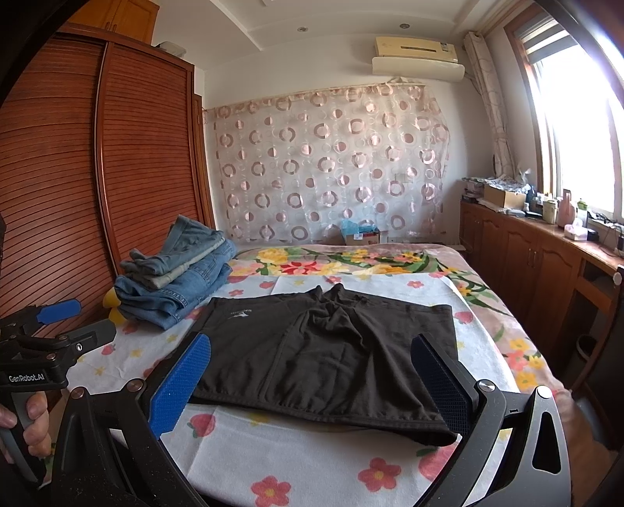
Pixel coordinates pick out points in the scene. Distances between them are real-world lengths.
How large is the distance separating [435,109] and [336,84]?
0.860 meters

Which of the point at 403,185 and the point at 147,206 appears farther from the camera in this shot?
the point at 403,185

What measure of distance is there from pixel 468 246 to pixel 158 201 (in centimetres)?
221.4

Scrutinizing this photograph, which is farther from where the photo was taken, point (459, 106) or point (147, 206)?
point (459, 106)

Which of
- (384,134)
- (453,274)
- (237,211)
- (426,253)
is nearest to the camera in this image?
(453,274)

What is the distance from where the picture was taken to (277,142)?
1.943m

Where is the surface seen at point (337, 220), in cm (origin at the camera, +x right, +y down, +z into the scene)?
(24.4, -41.7, 207.2)

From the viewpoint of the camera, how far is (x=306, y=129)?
186.5 centimetres

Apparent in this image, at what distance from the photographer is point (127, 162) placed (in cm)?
80.7

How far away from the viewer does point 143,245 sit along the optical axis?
0.960 metres

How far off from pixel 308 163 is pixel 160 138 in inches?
49.55

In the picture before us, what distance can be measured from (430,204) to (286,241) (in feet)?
4.271

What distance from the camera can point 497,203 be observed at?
133.9 cm

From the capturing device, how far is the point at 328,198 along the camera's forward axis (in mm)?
2025

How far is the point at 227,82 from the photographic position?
1.835 meters

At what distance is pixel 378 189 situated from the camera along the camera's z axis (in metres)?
1.911

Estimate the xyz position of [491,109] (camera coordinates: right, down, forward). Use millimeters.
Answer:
(1546, -1357, 1314)
